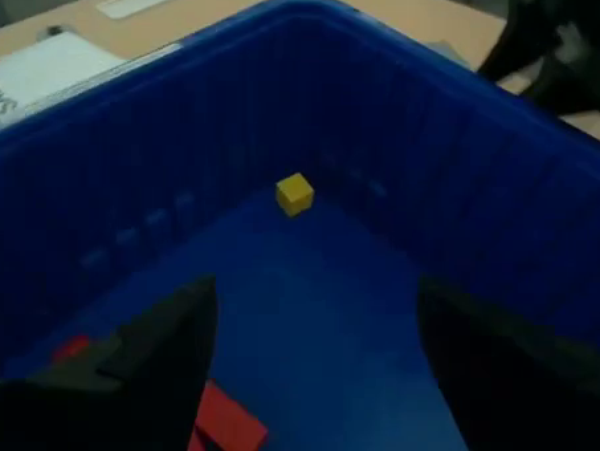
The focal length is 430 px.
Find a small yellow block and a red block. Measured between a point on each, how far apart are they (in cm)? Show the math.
Small yellow block: pixel (296, 193), depth ≈ 46.4 cm
Red block: pixel (236, 431), depth ≈ 31.6 cm
Gap in the image plane ≈ 19.1 cm
Depth gap = 46.4 − 31.6 = 14.8 cm
Total distance = √(gap in the image plane² + depth gap²) = √(19.1² + 14.8²) = 24.2 cm
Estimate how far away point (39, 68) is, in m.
0.687
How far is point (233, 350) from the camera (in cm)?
38.2
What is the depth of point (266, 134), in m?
0.447
